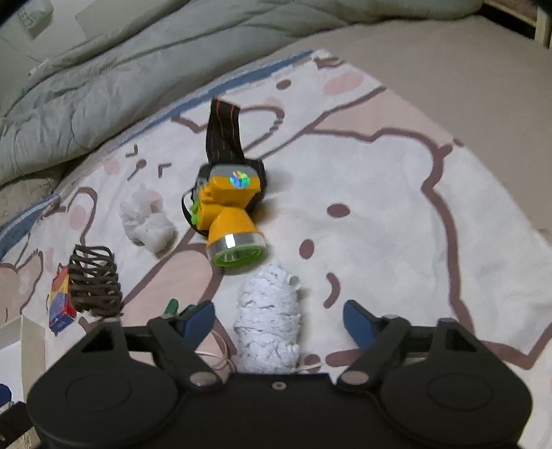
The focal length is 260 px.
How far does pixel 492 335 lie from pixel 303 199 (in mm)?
205

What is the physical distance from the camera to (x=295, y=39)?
50.3cm

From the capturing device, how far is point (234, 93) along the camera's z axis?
0.373 meters

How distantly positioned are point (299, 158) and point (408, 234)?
14.0 centimetres

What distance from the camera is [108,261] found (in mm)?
259

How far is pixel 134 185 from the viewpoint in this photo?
32.3 centimetres

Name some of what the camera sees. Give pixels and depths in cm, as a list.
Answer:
- bear-print bedsheet [379, 193]: 22.3 cm
- yellow headlamp [230, 214]: 21.3 cm

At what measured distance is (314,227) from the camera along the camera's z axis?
0.224 m

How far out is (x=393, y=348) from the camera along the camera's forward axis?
0.215ft

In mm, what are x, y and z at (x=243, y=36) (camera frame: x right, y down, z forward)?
(-74, -421, 465)

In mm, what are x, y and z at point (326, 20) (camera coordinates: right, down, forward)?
(122, -511, 488)

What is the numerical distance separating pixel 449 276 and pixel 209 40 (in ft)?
1.985

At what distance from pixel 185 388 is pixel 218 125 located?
194 millimetres

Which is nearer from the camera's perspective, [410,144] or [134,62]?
[410,144]

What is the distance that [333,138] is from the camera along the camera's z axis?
27.8cm

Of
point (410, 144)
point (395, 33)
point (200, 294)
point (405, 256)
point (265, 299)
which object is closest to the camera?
point (265, 299)

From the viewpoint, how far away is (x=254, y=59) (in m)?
0.498

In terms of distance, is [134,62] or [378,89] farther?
[134,62]
